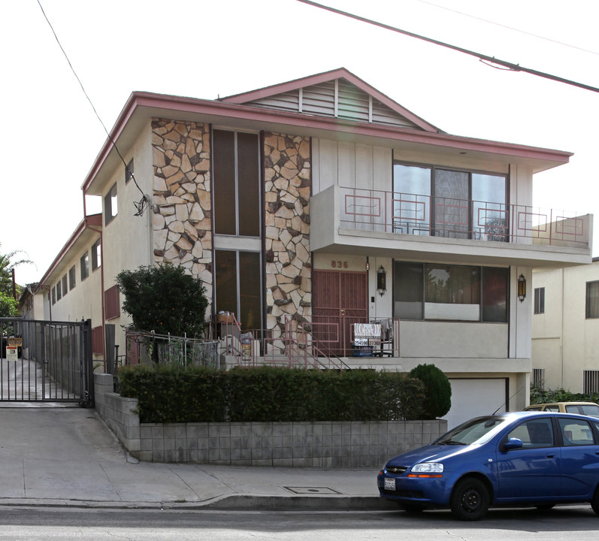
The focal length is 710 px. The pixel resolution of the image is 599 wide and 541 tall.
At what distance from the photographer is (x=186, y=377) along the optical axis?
12.5m

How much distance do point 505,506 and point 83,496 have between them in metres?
5.88

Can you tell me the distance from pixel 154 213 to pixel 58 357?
13.0ft

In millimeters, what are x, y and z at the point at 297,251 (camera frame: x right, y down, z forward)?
(-58, -494, 18219)

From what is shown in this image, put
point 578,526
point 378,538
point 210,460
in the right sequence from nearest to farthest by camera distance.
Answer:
point 378,538
point 578,526
point 210,460

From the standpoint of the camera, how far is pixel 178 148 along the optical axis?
1709cm

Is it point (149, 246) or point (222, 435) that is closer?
point (222, 435)

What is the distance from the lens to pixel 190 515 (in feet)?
30.2

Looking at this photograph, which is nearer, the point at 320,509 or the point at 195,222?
the point at 320,509

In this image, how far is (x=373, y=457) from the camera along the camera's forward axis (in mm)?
13859

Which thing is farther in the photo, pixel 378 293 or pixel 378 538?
pixel 378 293

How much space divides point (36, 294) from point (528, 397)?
108 feet

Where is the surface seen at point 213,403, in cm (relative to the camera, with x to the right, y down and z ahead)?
(-155, 238, 1268)

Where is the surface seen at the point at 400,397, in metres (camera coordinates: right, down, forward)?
(2.04, 2.57, 14.33)

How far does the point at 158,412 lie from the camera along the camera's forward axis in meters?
12.3

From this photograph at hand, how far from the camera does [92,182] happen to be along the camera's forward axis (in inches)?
889

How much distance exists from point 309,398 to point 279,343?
4226mm

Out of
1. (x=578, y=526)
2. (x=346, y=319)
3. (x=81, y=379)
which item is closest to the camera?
(x=578, y=526)

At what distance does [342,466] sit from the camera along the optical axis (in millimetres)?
13594

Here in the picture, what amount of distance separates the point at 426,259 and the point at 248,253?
201 inches

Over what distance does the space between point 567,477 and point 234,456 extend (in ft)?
18.4

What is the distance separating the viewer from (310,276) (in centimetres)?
1834

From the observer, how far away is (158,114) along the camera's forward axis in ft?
54.6
